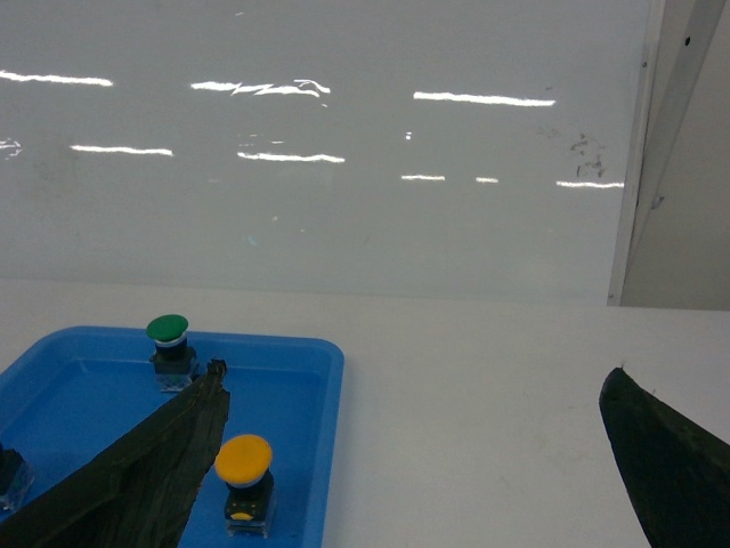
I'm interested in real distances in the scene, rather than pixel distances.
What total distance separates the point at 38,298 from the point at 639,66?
85.0cm

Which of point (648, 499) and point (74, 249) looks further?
point (74, 249)

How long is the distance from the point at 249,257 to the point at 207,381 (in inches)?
23.15

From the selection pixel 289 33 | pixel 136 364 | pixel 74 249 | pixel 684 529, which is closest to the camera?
pixel 684 529

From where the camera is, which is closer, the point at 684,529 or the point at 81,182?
the point at 684,529

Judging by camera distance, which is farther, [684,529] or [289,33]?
[289,33]

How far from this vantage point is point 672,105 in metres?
0.578

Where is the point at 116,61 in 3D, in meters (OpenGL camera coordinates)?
(-0.338, 0.300, -0.603)

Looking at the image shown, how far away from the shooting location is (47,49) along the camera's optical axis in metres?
0.602

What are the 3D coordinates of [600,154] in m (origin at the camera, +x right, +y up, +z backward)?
(0.310, 0.181, -0.623)

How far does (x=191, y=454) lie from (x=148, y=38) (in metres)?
0.673

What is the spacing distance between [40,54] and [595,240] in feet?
2.603

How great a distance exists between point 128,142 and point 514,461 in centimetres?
62.3

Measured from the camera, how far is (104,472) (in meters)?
0.070

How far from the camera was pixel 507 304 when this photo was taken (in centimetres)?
64.2

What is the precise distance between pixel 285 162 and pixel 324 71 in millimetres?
129

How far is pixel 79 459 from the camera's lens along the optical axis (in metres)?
0.396

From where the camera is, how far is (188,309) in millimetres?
601

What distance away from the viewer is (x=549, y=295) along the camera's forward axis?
2.191 ft

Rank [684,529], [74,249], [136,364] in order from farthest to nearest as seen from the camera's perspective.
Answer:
[74,249]
[136,364]
[684,529]

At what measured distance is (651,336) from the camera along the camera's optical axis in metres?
0.591

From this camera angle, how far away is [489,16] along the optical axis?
22.93 inches

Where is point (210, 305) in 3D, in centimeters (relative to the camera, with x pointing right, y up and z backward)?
(-21.6, -2.4, -61.1)
